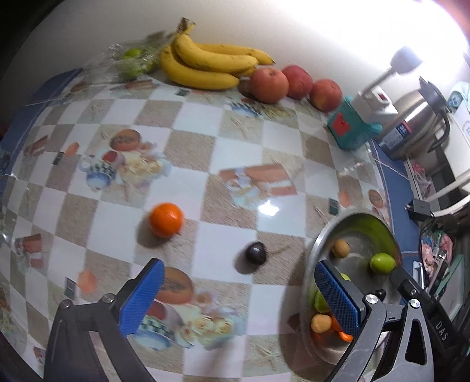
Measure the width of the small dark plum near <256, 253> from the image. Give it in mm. 24 millimeters
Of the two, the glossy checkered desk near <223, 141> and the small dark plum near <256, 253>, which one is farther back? The glossy checkered desk
